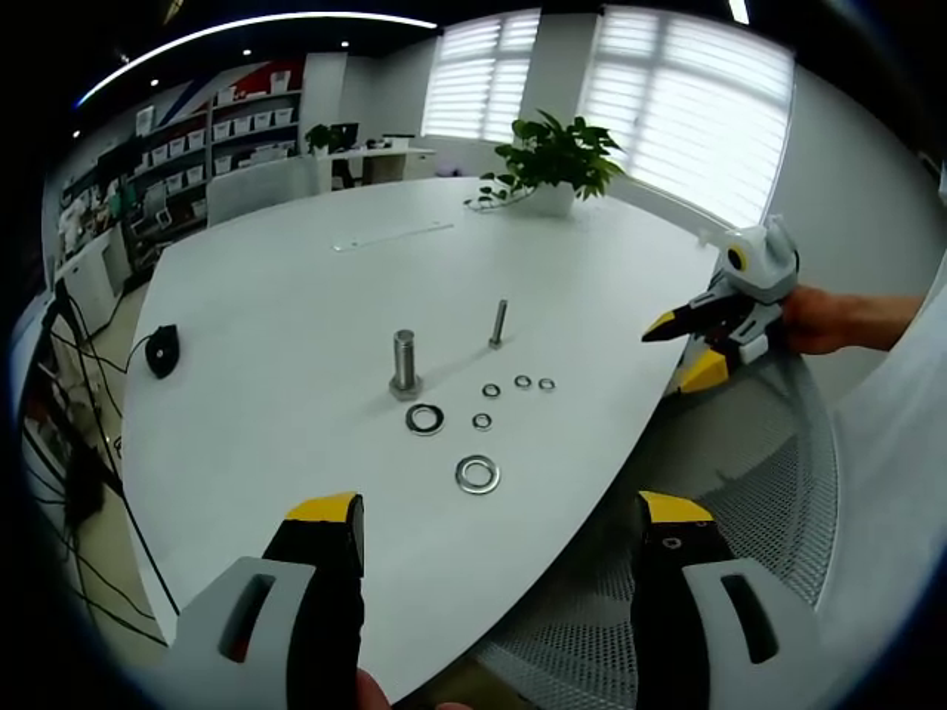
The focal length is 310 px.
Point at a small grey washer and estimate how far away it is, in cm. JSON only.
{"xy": [478, 459], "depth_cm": 26.0}
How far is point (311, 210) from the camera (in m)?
0.743
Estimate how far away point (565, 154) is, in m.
0.810
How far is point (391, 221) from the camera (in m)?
0.696
